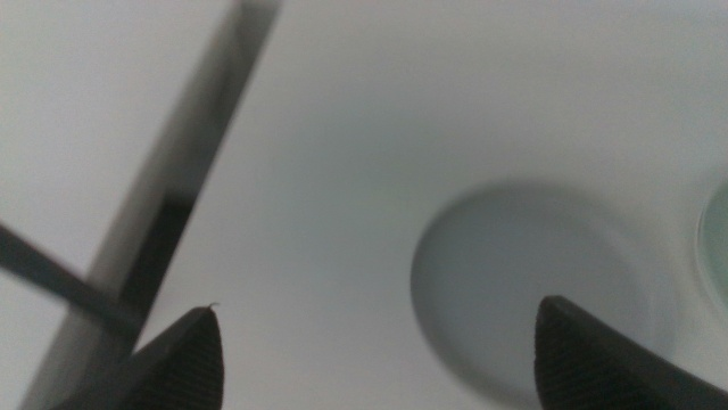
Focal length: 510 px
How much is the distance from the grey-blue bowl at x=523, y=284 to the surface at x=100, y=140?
Roughly 0.364 m.
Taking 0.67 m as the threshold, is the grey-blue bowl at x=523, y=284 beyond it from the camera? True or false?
false
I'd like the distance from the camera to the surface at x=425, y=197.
Its depth is about 0.414 m.
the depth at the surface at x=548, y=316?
Estimated at 0.110 m.
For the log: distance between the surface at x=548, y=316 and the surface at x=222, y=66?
Straight line: 0.482 m.
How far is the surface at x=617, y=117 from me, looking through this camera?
The camera is 0.452 m from the surface at x=617, y=117.
